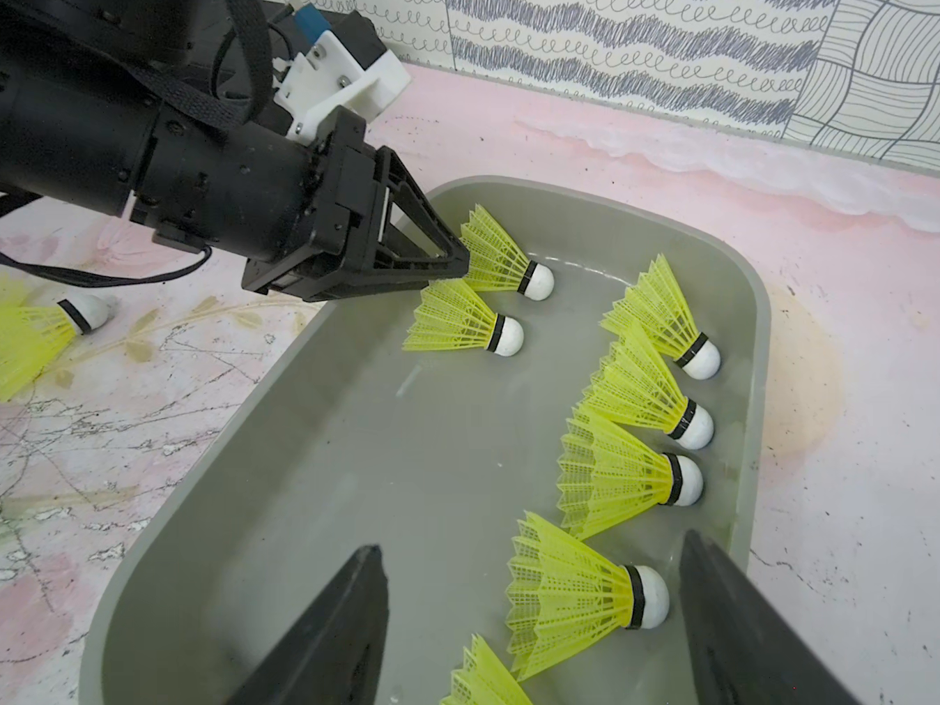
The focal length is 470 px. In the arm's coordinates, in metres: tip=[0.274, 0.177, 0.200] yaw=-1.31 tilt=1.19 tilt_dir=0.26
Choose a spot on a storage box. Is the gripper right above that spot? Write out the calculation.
Storage box: at (759, 355)
Spot straight below the gripper: (535, 661)
Offset right in the image ≈ 0.127 m
Offset up in the image ≈ 0.130 m
Image right, in the arm's axes = (cos(yaw), sin(yaw)) = (cos(-1.31), sin(-1.31)) = (0.258, -0.966)
Image up, in the arm's axes = (-sin(yaw), cos(yaw)) = (0.966, 0.258)
Move = offset right · image right + offset up · image up = 0.127 · (0.258, -0.966) + 0.130 · (0.966, 0.258) = (0.158, -0.089) m
New position = tip + move = (0.274, 0.177) + (0.158, -0.089) = (0.432, 0.088) m
Length of the move = √(0.158² + (-0.089)²) = 0.181 m
Lined up (within 0.02 m)? 0.181 ≥ 0.02, so no
